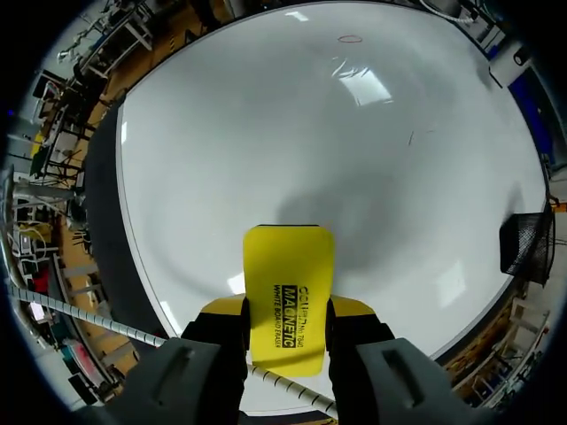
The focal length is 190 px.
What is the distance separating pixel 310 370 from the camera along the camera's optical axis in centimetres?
9.1

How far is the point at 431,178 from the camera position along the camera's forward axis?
14.3cm

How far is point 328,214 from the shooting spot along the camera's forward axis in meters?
0.153

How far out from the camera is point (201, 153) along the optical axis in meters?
0.167

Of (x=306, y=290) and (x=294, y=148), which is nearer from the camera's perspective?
(x=306, y=290)

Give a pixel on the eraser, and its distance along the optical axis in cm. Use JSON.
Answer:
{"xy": [289, 287], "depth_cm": 9.2}

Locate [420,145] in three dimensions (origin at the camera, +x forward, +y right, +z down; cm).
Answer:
(14.4, 13.4, -7.2)

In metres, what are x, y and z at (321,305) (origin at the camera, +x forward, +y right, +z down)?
(0.092, 0.018, 0.048)

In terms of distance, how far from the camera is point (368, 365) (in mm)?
42

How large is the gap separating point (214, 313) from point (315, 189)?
4.73 inches

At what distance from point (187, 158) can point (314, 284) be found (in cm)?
17.1

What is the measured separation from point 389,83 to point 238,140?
0.591 ft

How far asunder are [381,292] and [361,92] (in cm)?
19.9

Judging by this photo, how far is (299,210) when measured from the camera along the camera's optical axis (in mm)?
155

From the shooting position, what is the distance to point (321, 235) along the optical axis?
93 mm

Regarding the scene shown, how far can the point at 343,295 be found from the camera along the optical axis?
15.0 cm

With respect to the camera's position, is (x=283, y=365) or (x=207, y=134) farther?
(x=207, y=134)
